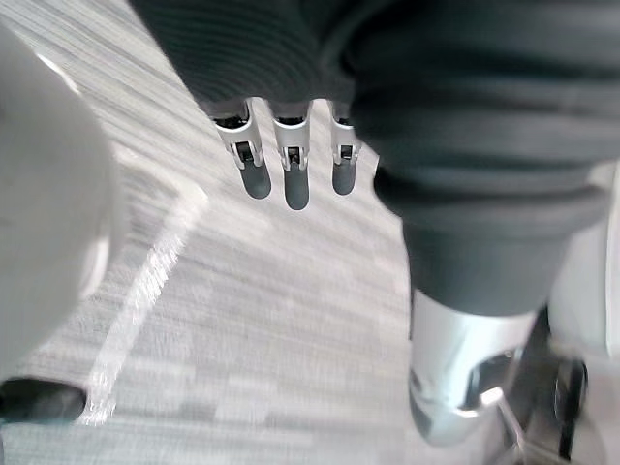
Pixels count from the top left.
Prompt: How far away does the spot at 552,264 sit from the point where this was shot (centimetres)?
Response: 6.1 centimetres

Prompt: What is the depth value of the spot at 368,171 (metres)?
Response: 0.707 metres

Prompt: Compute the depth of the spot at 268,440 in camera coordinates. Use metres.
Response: 0.572 metres

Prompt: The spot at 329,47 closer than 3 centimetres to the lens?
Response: no

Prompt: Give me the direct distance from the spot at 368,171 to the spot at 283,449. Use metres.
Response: 0.628 metres

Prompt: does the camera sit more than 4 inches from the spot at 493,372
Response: no

